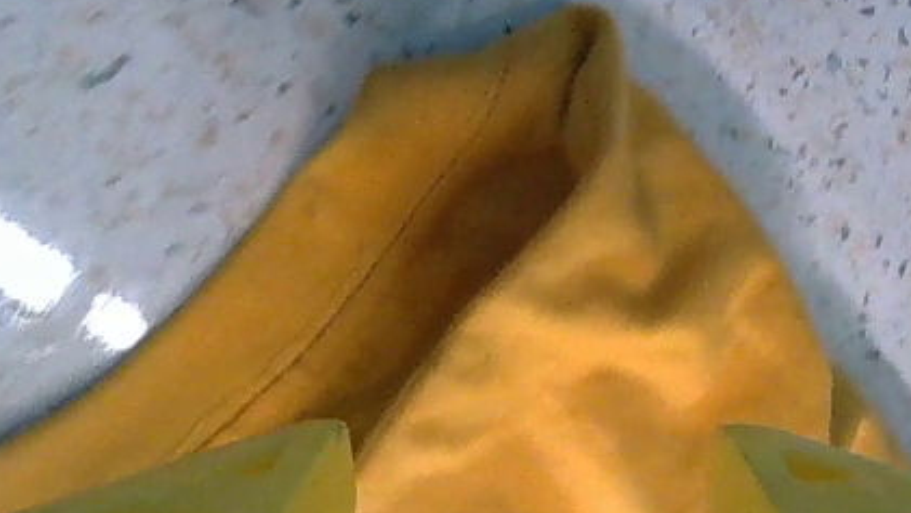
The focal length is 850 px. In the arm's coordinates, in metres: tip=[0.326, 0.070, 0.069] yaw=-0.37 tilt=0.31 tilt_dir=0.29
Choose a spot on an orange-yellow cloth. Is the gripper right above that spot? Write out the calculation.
Orange-yellow cloth: at (511, 278)
Spot straight below the gripper: (479, 334)
Error right in the image ≈ 0.005 m
Error up in the image ≈ 0.010 m
Image right, in the arm's axes = (cos(yaw), sin(yaw)) = (cos(-0.37), sin(-0.37)) = (0.932, -0.362)
Image up, in the arm's axes = (-sin(yaw), cos(yaw)) = (0.362, 0.932)
Move = error right * image right + error up * image up = 0.005 * (0.932, -0.362) + 0.010 * (0.362, 0.932) = (0.008, 0.008) m
New position = tip + move = (0.326, 0.070) + (0.008, 0.008) = (0.334, 0.078) m
Length of the move = sqrt(0.008^2 + 0.008^2) = 0.011 m
Lined up (within 0.02 m)? 0.011 < 0.02, so yes
